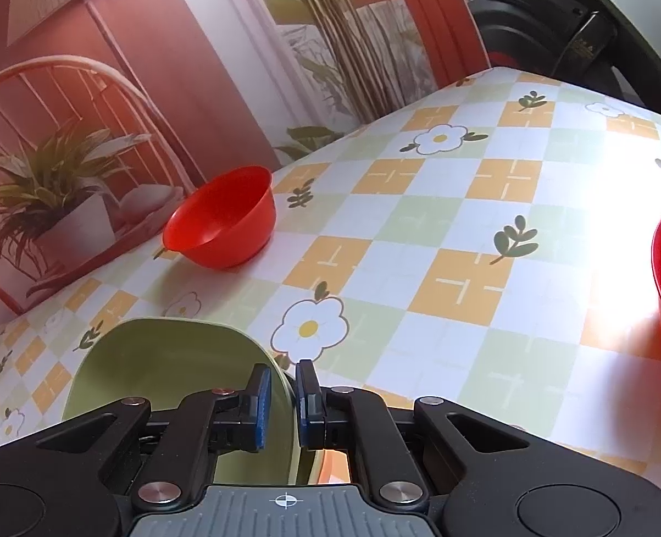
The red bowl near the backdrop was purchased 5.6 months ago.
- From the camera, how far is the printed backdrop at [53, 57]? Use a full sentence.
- The camera sees the printed backdrop at [53, 57] at a depth of 39.0 centimetres.
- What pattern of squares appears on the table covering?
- A checkered pattern
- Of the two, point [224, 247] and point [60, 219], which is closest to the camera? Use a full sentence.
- Comparing point [224, 247] with point [60, 219], the nearer to the camera is point [224, 247].
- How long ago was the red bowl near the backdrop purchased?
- The red bowl was purchased 5.6 months ago.
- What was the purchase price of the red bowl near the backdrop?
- The photo cannot show its price.
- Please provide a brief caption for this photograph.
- A robotic gripper is positioned at a green container on a table with a patterned covering.
